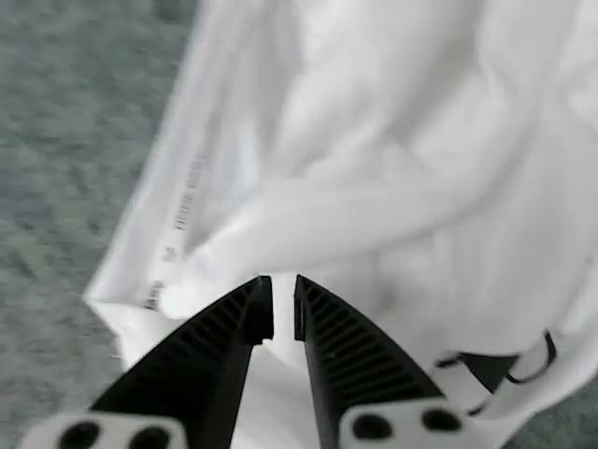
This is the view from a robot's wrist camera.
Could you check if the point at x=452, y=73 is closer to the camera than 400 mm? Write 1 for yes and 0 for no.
1
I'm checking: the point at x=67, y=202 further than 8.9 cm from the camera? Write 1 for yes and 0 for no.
1
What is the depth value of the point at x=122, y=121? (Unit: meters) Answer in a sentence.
The z-distance from the camera to the point at x=122, y=121 is 0.158 m.
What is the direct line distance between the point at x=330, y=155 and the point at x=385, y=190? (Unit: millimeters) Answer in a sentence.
The point at x=385, y=190 lies at a distance from the point at x=330, y=155 of about 25 mm.
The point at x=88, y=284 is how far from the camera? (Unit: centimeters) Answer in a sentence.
The distance from the camera to the point at x=88, y=284 is 17.1 cm.
